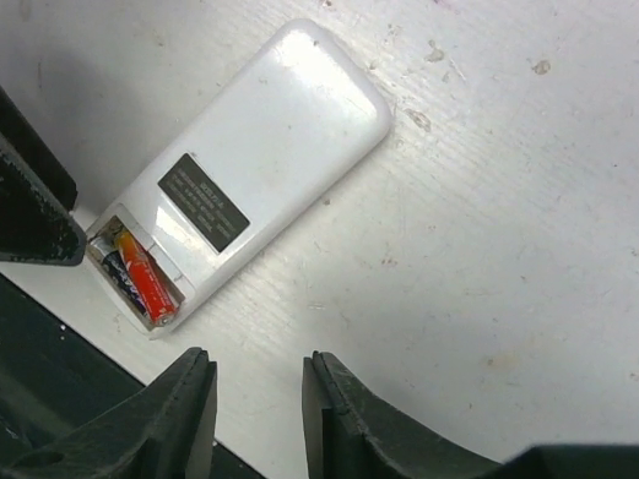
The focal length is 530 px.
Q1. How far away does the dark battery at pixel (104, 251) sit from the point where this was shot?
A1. 22.0 centimeters

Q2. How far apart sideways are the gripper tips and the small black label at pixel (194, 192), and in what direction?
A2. Left: 2.5 centimeters

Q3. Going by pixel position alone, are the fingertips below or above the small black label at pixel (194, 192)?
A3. Below

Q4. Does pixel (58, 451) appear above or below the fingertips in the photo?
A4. Below

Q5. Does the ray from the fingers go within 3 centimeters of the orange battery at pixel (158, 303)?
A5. No

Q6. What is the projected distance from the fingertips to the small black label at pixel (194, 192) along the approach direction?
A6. 7.8 centimeters

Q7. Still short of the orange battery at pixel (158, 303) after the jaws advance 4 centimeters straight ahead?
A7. Yes

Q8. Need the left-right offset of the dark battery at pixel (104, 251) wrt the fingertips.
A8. Left: 6.4 centimeters

